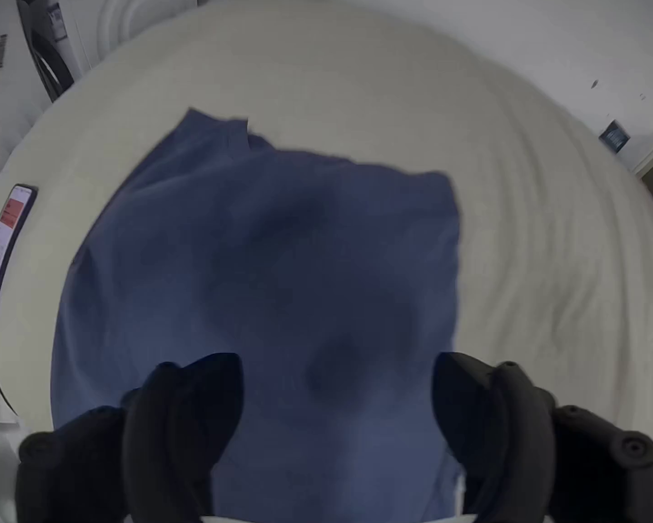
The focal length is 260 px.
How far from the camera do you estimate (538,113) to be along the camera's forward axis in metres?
0.394

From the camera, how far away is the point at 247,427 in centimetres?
13.5

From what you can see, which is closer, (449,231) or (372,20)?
(449,231)

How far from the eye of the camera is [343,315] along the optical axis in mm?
167

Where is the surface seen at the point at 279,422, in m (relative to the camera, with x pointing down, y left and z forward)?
(0.100, 0.029, 0.139)

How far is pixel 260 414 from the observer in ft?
0.456

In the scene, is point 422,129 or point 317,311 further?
point 422,129

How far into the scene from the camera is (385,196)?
0.204 m

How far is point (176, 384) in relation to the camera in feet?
0.221

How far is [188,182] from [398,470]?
255 mm

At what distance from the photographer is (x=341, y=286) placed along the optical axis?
17.3 centimetres

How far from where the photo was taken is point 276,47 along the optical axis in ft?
0.934

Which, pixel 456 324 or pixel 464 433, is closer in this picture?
pixel 464 433

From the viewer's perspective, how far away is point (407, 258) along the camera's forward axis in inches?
7.44

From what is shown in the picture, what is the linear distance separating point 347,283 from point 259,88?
235 mm

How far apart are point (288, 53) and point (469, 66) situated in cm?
41.4

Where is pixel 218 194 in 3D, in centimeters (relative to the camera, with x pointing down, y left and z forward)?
(-4.7, 7.9, 17.3)

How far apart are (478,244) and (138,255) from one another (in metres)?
0.274

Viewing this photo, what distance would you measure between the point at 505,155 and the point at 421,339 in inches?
11.07

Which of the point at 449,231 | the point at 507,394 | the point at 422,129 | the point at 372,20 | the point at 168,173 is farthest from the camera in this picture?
the point at 372,20

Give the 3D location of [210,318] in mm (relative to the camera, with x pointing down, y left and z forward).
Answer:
(37, 74, 152)

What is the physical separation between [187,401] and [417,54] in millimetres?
559

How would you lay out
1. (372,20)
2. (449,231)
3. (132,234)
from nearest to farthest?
(132,234), (449,231), (372,20)
